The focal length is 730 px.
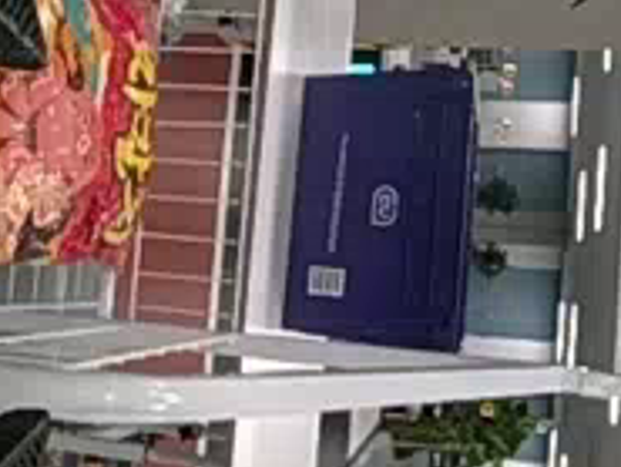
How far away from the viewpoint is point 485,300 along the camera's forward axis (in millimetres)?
8794

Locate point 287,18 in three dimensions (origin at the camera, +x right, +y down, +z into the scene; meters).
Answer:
(-0.041, -0.376, 1.280)

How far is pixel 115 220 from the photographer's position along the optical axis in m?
0.410

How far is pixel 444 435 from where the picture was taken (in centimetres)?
810.9

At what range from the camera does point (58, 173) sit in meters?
0.348

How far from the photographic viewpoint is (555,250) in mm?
8559

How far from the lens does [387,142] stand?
1.338 meters

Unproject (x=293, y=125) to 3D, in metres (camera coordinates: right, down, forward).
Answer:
(-0.031, -0.200, 1.363)

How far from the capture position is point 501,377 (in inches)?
14.93

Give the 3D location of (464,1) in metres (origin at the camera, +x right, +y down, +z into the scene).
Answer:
(0.505, -0.757, 2.369)

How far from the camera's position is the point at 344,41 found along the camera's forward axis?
168.3 centimetres

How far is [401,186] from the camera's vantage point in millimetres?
1320
